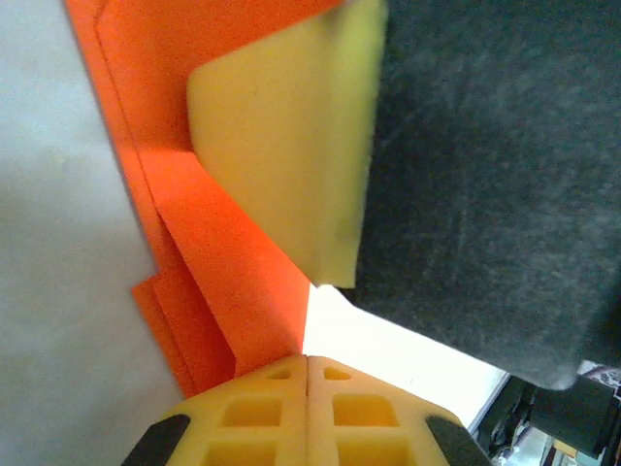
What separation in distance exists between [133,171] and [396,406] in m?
0.061

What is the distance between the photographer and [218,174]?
61 mm

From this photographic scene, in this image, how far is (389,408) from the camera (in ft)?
0.225

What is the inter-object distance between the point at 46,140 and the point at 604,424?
41.2 centimetres

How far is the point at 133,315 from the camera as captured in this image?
6.9cm

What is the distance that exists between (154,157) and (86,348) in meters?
0.034

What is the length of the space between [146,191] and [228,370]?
0.138 ft

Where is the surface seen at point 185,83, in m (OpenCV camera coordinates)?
(-0.020, -0.025, 0.063)

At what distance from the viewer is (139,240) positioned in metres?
0.066

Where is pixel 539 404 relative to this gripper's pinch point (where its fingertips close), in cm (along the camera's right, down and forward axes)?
(20.8, 11.5, 24.1)

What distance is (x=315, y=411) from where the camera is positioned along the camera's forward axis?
6.6 centimetres

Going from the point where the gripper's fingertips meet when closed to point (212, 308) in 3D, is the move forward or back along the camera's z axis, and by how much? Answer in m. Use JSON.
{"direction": "back", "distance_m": 0.020}

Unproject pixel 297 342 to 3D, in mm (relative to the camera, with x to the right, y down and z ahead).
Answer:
(-2, 25, 89)

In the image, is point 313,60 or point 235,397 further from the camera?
point 235,397

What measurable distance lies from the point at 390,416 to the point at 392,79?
2.26 inches

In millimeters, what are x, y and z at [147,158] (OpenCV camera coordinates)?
(-26, -13, 62)

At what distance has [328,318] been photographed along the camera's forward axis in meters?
0.112

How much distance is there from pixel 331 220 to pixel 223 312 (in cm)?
4.0

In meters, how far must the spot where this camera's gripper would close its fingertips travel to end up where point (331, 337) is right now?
0.023

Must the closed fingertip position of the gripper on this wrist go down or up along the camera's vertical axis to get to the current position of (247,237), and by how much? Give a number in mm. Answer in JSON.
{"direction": "up", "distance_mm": 34}

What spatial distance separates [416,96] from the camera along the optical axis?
3.6 cm

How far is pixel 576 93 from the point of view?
0.113 feet

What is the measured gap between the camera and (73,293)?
6.1 centimetres

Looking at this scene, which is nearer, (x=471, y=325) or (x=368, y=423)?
(x=471, y=325)

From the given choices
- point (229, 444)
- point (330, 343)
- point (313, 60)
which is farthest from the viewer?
point (330, 343)

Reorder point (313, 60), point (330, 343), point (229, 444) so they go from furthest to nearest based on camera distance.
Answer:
point (330, 343)
point (229, 444)
point (313, 60)
